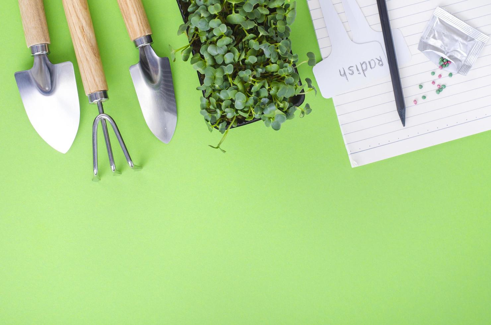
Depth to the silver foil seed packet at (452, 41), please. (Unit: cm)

33.1 cm

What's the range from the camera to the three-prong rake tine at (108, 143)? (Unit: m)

0.315 m

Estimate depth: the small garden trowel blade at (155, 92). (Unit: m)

0.325 m

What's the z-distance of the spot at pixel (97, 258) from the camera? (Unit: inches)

13.5 in

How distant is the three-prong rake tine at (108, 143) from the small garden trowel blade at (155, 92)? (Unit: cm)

5.3 cm

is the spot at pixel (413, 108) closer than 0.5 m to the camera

yes

